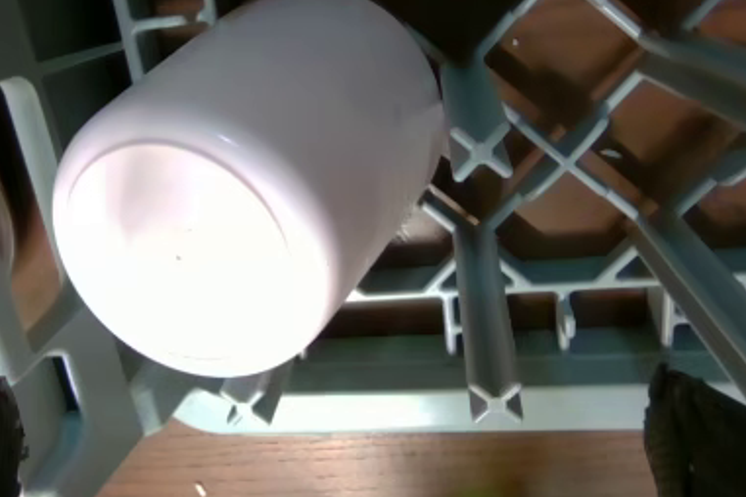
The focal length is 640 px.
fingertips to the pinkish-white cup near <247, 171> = 0.011 metres to the left, then 0.033 metres up, then 0.021 metres forward
